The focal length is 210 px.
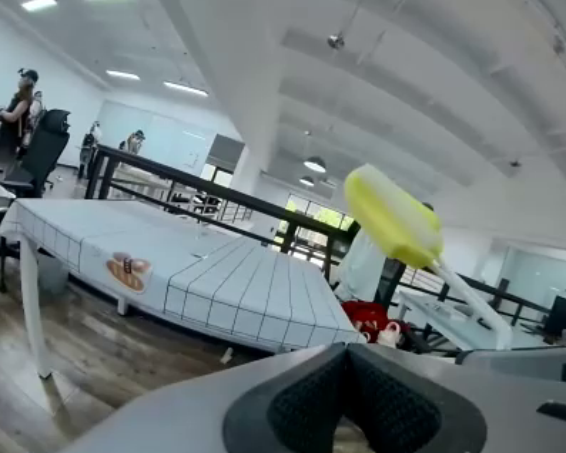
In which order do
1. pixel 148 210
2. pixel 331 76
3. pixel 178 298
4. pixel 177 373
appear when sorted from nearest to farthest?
pixel 178 298 < pixel 177 373 < pixel 148 210 < pixel 331 76

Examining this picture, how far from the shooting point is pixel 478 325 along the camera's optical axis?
89.5cm

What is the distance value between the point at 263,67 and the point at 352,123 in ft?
7.269

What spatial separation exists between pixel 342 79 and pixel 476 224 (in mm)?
4563

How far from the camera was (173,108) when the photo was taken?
16.998 ft

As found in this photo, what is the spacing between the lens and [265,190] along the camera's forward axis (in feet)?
19.951

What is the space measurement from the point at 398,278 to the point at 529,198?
4.675 meters

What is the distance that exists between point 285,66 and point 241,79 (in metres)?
1.280

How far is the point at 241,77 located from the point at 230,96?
0.315m

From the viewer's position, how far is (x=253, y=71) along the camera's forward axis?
3.034m

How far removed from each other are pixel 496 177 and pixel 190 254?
6.024 meters

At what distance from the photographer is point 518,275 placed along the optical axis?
10.571ft

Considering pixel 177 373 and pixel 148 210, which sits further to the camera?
pixel 148 210

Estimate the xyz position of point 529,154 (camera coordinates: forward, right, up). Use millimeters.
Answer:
(2274, 4478, 1524)

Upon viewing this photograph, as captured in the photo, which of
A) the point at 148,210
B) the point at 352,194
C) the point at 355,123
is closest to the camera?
the point at 352,194

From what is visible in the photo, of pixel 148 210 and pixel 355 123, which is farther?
pixel 355 123

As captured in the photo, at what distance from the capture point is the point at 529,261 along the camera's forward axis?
3.014m

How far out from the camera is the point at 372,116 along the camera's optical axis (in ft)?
12.710

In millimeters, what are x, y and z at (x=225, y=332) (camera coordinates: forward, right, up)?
(539, -159, -273)

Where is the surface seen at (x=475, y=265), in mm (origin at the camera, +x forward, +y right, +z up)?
(4094, 4943, -1002)

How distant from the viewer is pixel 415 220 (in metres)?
0.119

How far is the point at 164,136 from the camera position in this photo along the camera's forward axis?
5170 millimetres
